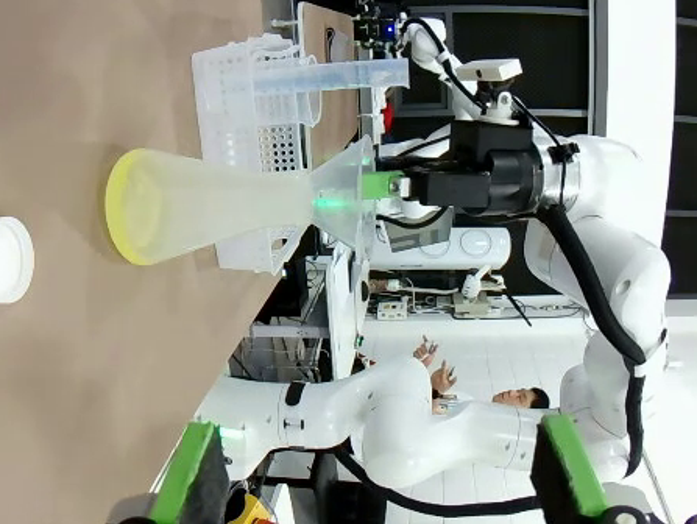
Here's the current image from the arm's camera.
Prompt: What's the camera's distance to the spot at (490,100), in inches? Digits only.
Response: 20.0

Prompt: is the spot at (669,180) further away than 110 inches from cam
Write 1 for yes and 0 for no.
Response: 1

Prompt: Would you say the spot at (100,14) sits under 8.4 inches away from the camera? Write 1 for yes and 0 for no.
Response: 0

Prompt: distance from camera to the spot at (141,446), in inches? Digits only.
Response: 19.0

